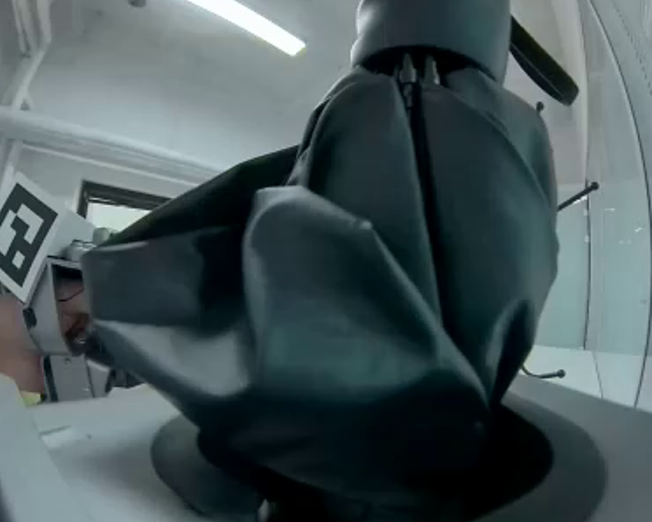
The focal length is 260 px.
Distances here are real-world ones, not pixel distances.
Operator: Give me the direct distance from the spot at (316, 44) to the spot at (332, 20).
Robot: 0.36 m
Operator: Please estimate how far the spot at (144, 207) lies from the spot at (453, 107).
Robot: It comes to 3.92 m.
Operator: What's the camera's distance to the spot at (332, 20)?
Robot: The camera is 2.11 m from the spot at (332, 20).
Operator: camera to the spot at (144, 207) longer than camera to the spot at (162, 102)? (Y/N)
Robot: Y
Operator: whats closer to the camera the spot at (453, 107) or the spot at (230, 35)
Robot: The spot at (453, 107) is closer.
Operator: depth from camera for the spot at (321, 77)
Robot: Estimated at 2.89 m.
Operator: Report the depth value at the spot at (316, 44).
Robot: Close to 2.43 m.
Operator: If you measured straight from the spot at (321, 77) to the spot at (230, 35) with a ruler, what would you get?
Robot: My estimate is 1.17 m.
